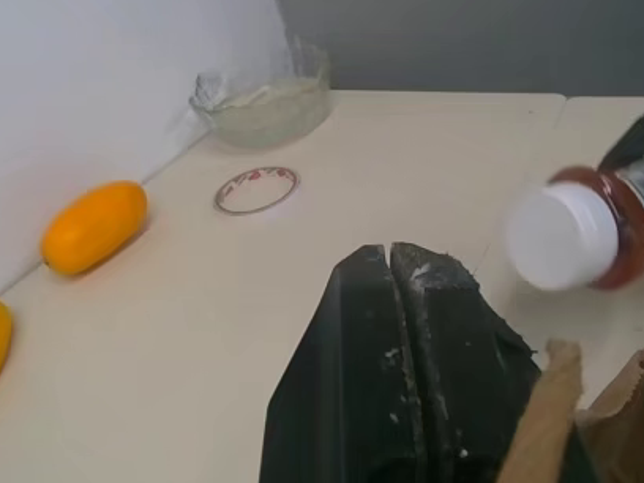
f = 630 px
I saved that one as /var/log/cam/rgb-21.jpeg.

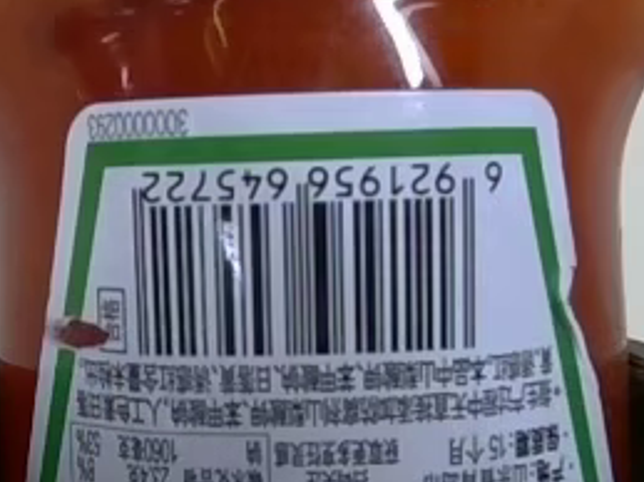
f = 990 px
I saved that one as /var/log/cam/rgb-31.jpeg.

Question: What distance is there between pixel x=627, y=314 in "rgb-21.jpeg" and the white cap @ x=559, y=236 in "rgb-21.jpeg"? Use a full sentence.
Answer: Going straight from pixel x=627, y=314 in "rgb-21.jpeg" to the white cap @ x=559, y=236 in "rgb-21.jpeg" covers 10.7 centimeters.

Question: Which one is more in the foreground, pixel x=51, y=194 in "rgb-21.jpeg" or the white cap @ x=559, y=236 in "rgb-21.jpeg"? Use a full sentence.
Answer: Measured from the camera, the closer of pixel x=51, y=194 in "rgb-21.jpeg" and the white cap @ x=559, y=236 in "rgb-21.jpeg" is the white cap @ x=559, y=236 in "rgb-21.jpeg".

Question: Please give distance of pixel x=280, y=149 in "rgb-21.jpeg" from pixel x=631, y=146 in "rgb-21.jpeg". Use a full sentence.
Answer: distance from pixel x=280, y=149 in "rgb-21.jpeg" to pixel x=631, y=146 in "rgb-21.jpeg" is roughly 40.0 centimeters

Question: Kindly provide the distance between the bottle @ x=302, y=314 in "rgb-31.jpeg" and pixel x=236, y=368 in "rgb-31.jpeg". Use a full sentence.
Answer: As the crow flies, the bottle @ x=302, y=314 in "rgb-31.jpeg" to pixel x=236, y=368 in "rgb-31.jpeg" is 0.6 centimeters.

